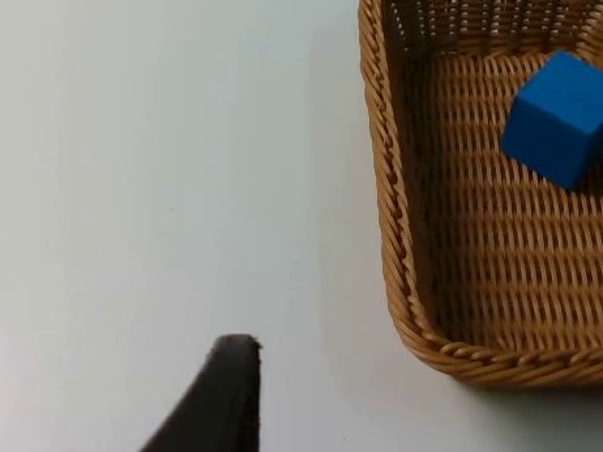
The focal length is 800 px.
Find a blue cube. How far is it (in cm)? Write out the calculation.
Position in the image: (564, 118)
Endpoints: (535, 170), (590, 66)
Span in the image = sqrt((590 - 535)**2 + (170 - 66)**2) = 118 px
Actual span ~ 7.1 cm
Depth = focal length * actual span / span in the image = 800 * 7.1 / 118 = 48.1 cm
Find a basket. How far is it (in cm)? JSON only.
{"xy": [526, 282], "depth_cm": 45.8}
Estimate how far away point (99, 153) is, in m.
0.535
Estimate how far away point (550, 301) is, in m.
0.451
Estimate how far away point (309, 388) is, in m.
0.425
